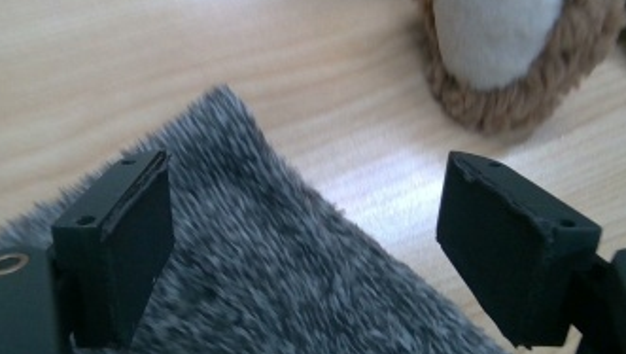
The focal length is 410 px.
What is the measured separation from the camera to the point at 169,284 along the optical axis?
125mm

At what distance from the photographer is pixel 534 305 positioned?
2.98 inches

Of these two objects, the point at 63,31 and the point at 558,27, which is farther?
the point at 63,31

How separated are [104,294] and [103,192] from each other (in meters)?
0.021

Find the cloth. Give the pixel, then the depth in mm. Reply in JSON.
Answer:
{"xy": [286, 318], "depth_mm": 127}

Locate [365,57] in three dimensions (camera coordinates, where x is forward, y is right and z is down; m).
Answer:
(0.188, 0.023, -0.054)

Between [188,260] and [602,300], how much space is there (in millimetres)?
107

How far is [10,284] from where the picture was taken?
5.9cm

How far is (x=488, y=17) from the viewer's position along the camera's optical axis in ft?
0.478

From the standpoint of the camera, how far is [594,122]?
0.607 feet

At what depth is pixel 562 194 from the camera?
165mm

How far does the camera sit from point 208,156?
148 millimetres

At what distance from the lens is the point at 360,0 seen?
0.207m

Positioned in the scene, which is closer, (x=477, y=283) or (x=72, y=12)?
(x=477, y=283)

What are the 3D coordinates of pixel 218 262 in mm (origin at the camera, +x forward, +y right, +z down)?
(132, -31, 28)

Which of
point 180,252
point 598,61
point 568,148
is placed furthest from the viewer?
point 568,148

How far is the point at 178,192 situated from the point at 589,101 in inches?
7.09

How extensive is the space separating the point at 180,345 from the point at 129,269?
57 millimetres
